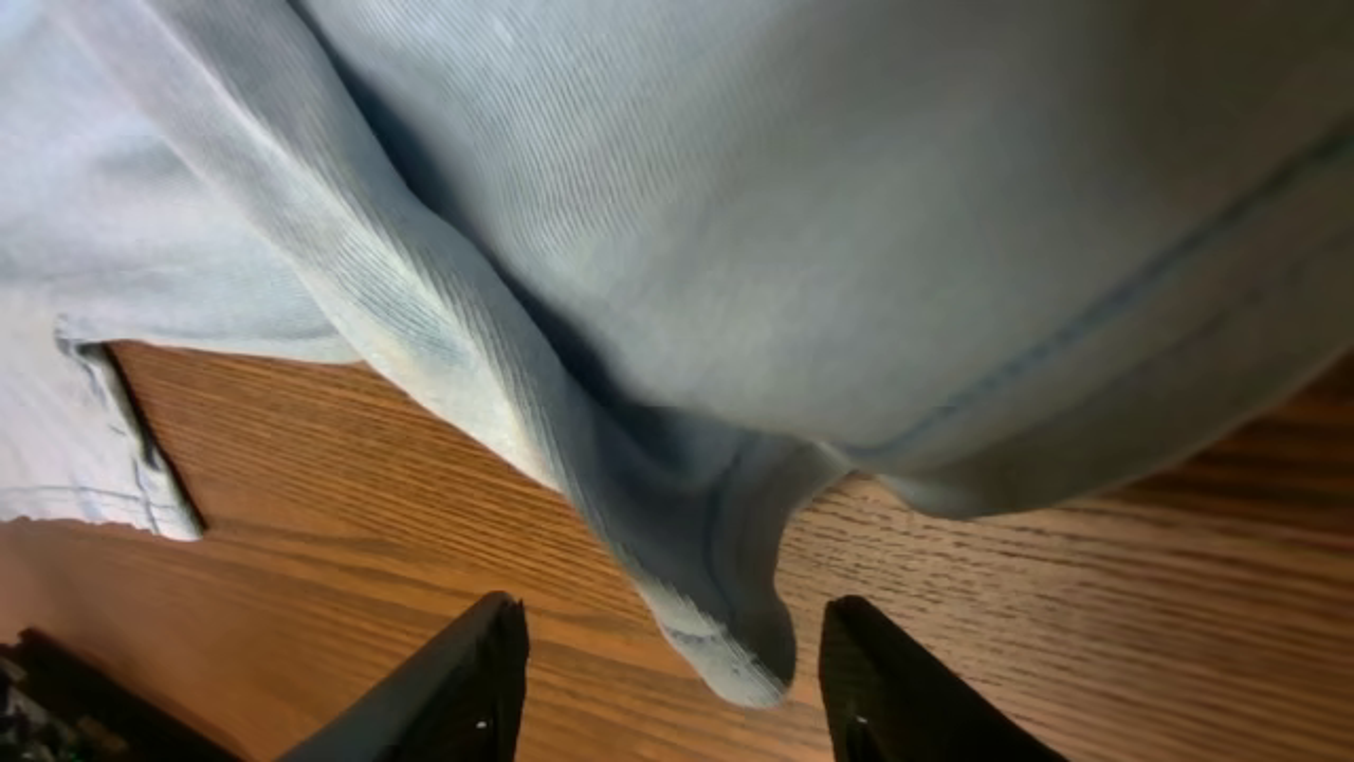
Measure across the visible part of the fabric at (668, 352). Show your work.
Physical size ≈ 20.5 cm
Endpoints: (254, 352), (1340, 352)
Size in the image = 1340 − 254 = 1086 px
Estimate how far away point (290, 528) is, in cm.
21.4
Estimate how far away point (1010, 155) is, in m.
0.079
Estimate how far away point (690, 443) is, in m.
0.110
